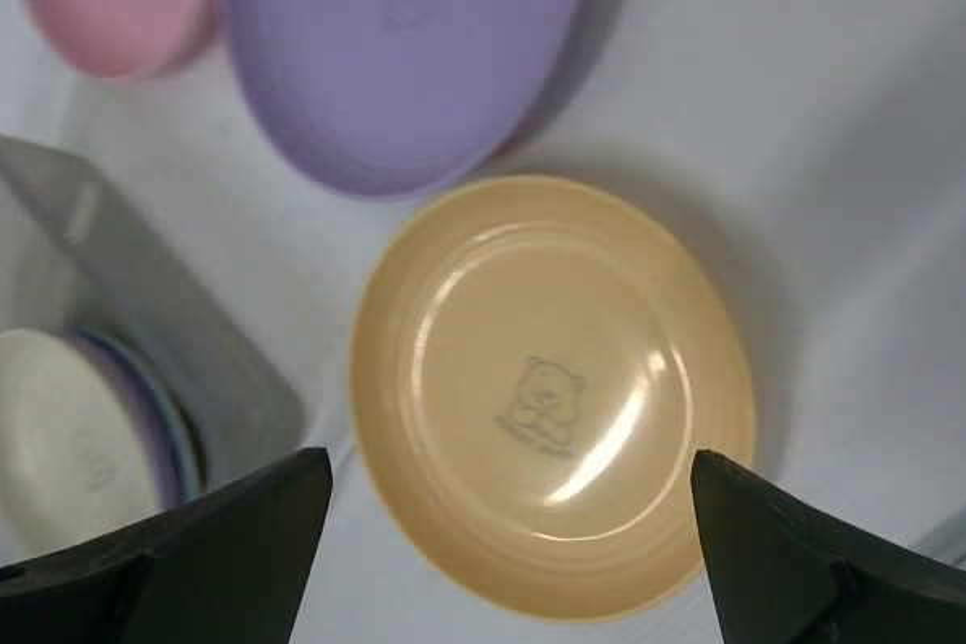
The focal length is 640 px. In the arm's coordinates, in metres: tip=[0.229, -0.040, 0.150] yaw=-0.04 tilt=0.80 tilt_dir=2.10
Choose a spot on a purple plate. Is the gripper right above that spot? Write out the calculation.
Purple plate: at (385, 96)
Where the gripper would land: (680, 369)
Offset right in the picture ≈ -0.150 m
Offset up in the picture ≈ 0.121 m
Picture right, in the arm's axes = (cos(yaw), sin(yaw)) = (cos(-0.04), sin(-0.04)) = (0.999, -0.040)
Picture up, in the arm's axes = (-sin(yaw), cos(yaw)) = (0.040, 0.999)
Move = offset right * picture right + offset up * picture up = -0.150 * (0.999, -0.040) + 0.121 * (0.040, 0.999) = (-0.145, 0.127) m
Target = tip + move = (0.229, -0.040) + (-0.145, 0.127) = (0.084, 0.087) m
Distance to move = sqrt((-0.145)^2 + 0.127^2) = 0.193 m
Lined up (within 0.02 m)? 0.193 >= 0.02, so no
